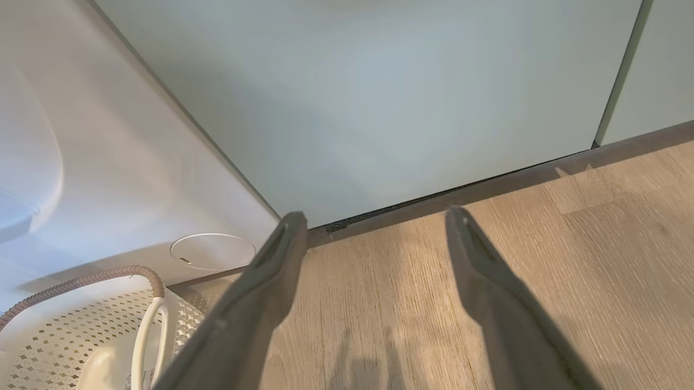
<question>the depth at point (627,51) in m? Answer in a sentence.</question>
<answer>The camera's distance to point (627,51) comes out to 0.298 metres.</answer>
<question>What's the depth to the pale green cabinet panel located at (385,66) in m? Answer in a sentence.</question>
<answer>The estimated depth of the pale green cabinet panel located at (385,66) from the camera is 0.287 metres.</answer>
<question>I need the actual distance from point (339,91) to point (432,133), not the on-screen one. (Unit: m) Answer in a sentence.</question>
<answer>The segment joining point (339,91) and point (432,133) has a length of 0.117 metres.</answer>
